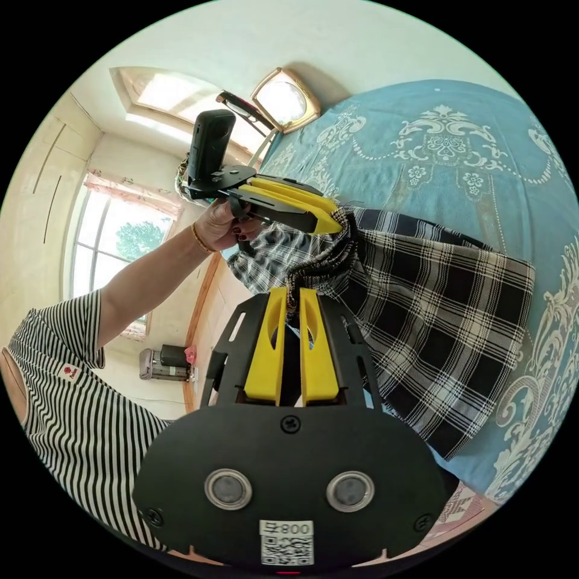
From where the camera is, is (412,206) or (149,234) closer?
(412,206)

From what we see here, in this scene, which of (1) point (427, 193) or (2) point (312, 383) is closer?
(2) point (312, 383)

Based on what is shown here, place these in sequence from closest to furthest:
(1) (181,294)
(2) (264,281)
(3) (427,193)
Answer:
(3) (427,193), (2) (264,281), (1) (181,294)

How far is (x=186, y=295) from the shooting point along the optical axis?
3.379 m

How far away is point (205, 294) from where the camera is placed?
357.0 cm

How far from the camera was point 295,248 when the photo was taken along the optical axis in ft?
1.600

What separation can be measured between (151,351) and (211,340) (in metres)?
2.263

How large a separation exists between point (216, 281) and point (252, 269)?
117.47 inches

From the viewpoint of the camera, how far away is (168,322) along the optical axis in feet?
11.166

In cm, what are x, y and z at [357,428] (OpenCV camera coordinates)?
(2.1, 4.3, 4.3)

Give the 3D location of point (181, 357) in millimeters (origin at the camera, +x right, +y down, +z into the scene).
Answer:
(-2651, 1511, 3420)

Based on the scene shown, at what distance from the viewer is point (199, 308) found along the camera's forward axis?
11.960 feet

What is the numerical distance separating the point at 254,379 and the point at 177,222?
363.9 cm

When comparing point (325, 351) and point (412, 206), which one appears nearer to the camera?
point (325, 351)

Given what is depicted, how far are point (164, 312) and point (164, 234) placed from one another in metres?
1.724

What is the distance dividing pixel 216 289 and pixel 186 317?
1335mm

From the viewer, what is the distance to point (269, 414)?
4.7cm

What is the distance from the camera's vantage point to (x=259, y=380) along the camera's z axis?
2.50 inches

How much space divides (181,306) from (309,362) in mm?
4215

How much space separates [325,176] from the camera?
488 mm

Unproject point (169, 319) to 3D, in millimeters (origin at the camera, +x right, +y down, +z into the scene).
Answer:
(-2893, 591, 3387)

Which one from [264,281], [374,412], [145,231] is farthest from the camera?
[145,231]

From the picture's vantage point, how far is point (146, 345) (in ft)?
10.706
